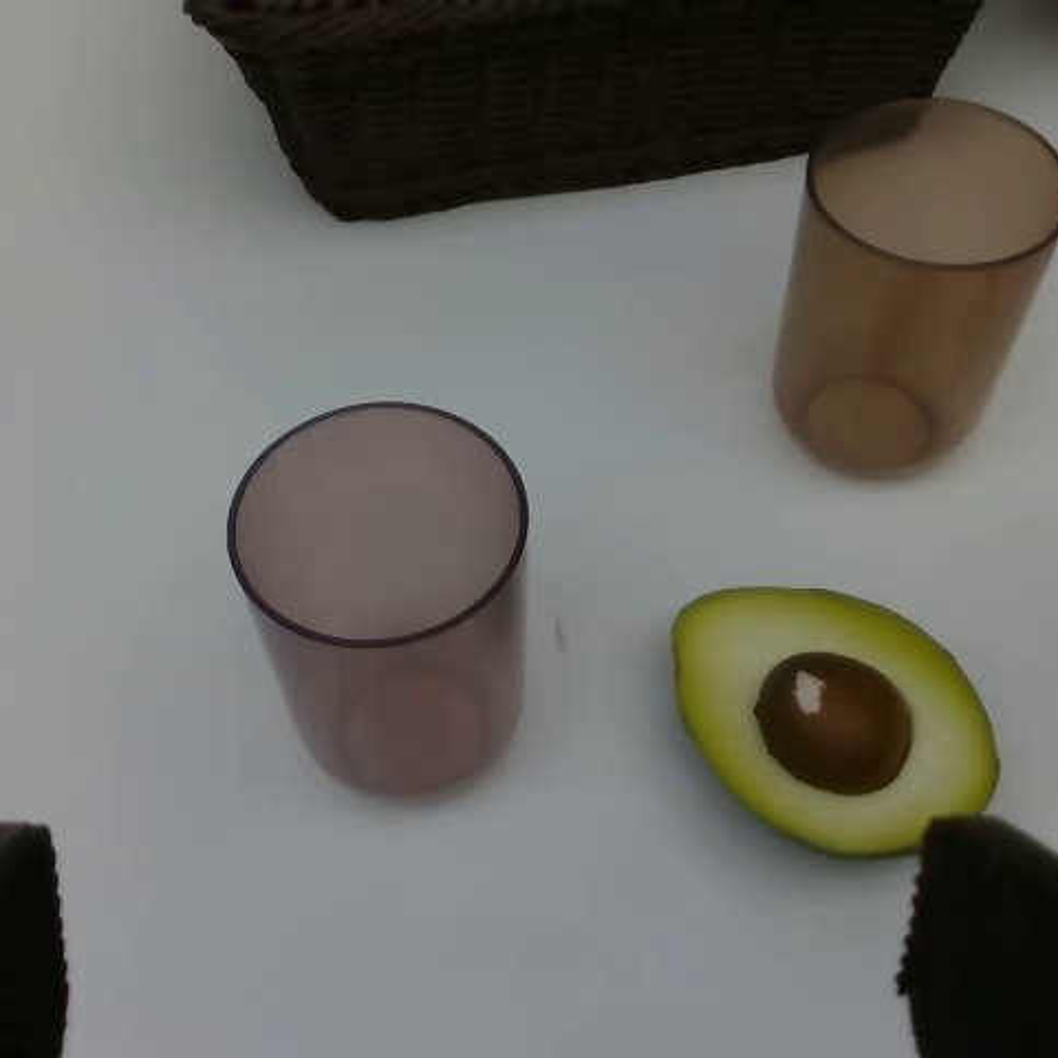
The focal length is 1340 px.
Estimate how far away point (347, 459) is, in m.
0.349
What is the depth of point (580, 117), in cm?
48.9
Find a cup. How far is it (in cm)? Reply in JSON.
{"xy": [378, 594], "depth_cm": 39.5}
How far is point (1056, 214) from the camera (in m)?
0.363
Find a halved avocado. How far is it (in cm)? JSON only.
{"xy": [834, 715], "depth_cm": 34.1}
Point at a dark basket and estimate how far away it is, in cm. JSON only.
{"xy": [616, 91], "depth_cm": 48.1}
